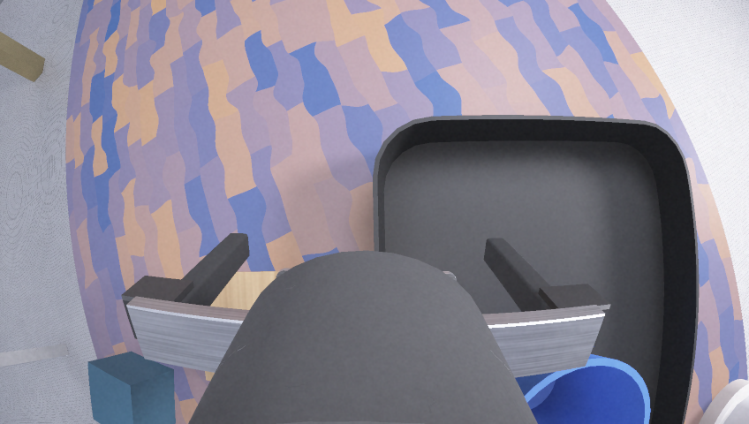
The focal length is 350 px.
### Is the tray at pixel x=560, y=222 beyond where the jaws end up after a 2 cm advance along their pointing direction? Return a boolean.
true

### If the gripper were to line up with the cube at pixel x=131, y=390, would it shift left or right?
That's left.

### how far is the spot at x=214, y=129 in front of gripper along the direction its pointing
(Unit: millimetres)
About 106 mm along the axis.

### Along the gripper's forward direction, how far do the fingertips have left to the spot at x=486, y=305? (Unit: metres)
It's 0.030 m.

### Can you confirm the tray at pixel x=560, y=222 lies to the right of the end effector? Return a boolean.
true

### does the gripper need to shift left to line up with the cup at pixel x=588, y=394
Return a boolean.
false

